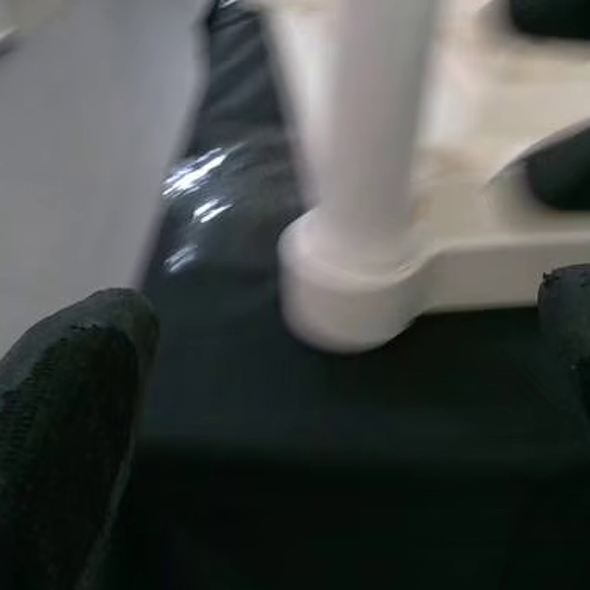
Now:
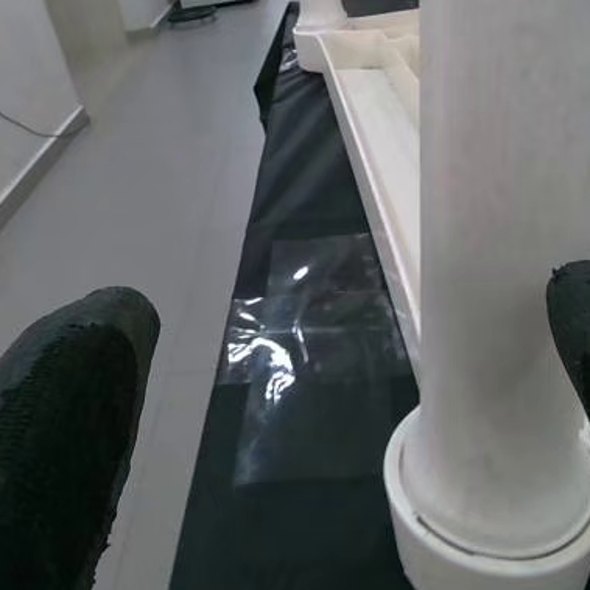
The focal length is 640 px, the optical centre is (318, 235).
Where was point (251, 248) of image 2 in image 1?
[191, 130]
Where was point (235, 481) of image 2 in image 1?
[174, 262]
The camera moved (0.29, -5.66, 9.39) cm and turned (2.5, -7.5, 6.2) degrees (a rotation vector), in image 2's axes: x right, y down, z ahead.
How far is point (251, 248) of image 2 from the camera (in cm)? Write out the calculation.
In image 1: (191, 130)
Lens distortion: small
Without the rotation = (191, 130) rotated by (-2.5, 7.5, -6.2) degrees = (268, 170)
Parallax in y = 170 − 248 = -78 px
Pixels from centre = 170 − 235 = -65 px
Depth = (focal length × move down − pixels from centre × move ahead) / parallax = (640 × (-5.66) − (-65) × 9.39) / (-78) = (-3622.4 − (-610.35)) / (-78) = -3012.05 / (-78) = 38.6 cm
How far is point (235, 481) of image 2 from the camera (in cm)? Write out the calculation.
In image 1: (174, 262)
Lens distortion: small
Without the rotation = (174, 262) rotated by (-2.5, 7.5, -6.2) degrees = (265, 300)
Parallax in y = 300 − 481 = -181 px
Pixels from centre = 300 − 235 = 65 px
Depth = (focal length × move down − pixels from centre × move ahead) / parallax = (640 × (-5.66) − 65 × 9.39) / (-181) = (-3622.4 − 610.35) / (-181) = -4232.75 / (-181) = 23.4 cm
